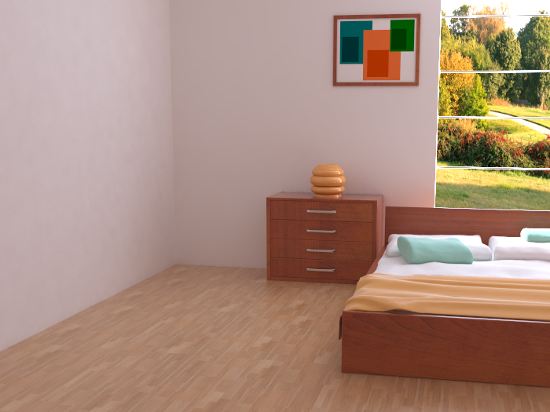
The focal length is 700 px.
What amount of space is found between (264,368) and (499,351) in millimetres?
1094

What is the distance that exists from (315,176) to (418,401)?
250 centimetres

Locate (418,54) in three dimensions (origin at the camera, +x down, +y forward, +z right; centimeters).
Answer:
(-112, 511, 106)

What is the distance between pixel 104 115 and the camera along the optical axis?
4.60 metres

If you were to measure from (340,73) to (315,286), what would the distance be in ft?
5.31

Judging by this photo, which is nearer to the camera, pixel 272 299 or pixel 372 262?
pixel 272 299

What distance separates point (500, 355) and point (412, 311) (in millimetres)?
437

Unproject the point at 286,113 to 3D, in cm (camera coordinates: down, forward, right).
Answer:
(-72, 543, 9)

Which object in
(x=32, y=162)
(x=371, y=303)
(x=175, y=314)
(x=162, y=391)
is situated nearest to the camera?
(x=162, y=391)

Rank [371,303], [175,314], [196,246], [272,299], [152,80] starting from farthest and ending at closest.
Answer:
[196,246] > [152,80] > [272,299] > [175,314] > [371,303]

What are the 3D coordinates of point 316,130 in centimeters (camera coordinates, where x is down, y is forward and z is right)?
(-58, 538, 32)

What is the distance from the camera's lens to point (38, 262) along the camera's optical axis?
12.9ft

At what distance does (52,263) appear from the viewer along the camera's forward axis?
4.05m

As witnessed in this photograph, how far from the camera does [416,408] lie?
2801 millimetres

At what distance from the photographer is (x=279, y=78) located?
5.41 m

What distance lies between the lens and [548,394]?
2.92 meters

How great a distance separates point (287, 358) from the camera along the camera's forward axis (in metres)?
3.44

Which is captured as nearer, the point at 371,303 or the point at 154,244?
the point at 371,303

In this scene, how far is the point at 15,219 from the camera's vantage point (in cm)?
372

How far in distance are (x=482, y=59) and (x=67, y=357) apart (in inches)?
204

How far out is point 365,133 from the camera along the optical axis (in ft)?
17.3

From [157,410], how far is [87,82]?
232 centimetres
